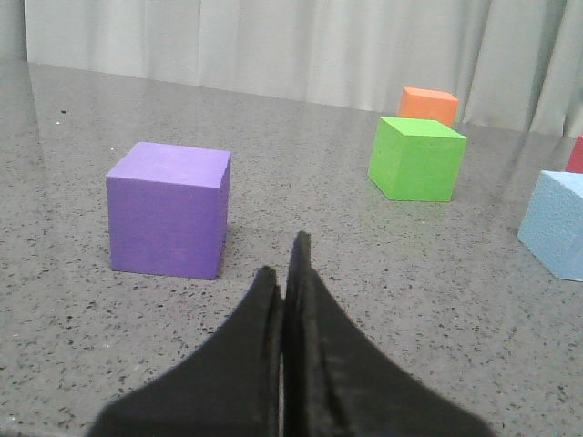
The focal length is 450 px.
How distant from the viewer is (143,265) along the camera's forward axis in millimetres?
258

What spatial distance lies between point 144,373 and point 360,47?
63.0cm

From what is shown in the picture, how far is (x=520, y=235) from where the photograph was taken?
361 millimetres

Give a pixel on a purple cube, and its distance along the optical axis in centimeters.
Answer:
(169, 209), 24.4 centimeters

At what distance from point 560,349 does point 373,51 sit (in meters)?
0.565

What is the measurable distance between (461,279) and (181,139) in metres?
0.325

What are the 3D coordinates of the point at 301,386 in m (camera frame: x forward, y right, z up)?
(0.081, 0.002, -0.034)

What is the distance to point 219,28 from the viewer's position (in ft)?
2.351

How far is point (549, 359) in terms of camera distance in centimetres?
23.6

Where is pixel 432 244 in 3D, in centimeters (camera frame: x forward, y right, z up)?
(33.7, 10.5, -3.5)

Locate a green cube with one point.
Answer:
(416, 158)

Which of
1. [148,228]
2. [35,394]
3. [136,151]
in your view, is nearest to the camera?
[35,394]

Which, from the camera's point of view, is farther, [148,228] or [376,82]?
[376,82]

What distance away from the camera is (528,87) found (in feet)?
2.330

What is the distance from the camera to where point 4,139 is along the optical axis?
0.428m

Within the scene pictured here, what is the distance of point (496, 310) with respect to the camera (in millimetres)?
269

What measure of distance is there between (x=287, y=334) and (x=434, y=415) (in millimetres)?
54

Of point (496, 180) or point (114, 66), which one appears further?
point (114, 66)

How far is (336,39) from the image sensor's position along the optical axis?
0.712 meters

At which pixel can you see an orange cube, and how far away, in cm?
(428, 105), 57.5 cm
